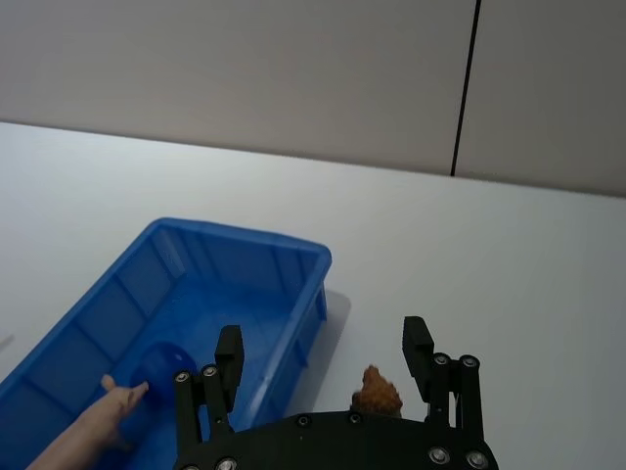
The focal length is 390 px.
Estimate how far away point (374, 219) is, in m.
0.432
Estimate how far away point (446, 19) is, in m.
0.365
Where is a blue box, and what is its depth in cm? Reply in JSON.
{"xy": [192, 278], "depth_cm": 39.3}
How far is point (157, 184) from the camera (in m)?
0.536
